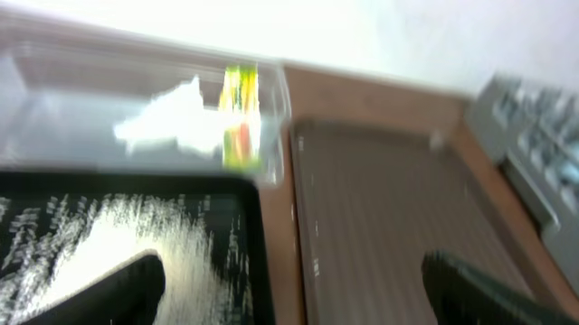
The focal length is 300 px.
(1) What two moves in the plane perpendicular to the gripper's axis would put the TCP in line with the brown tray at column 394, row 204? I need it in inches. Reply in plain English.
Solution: The sideways and vertical offset from the gripper's axis to the brown tray at column 394, row 204 is 5.5 in right and 6.0 in down.
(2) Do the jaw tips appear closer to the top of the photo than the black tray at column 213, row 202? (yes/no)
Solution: No.
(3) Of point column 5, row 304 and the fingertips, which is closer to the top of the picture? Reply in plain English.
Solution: The fingertips are nearer the top of the picture than point column 5, row 304.
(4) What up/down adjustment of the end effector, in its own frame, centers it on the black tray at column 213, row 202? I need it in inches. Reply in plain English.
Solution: The TCP, moving up or down in the gripper's own frame to center on the black tray at column 213, row 202, needs to go 4.5 in down.
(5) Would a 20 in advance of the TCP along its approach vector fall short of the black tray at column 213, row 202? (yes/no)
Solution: no
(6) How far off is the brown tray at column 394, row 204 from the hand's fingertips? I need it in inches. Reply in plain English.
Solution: Distance from the fingertips to the brown tray at column 394, row 204: 13.1 in.
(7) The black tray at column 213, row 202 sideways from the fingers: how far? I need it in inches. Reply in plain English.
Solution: The side-to-side move that centers the gripper on the black tray at column 213, row 202 is 3.5 in left.
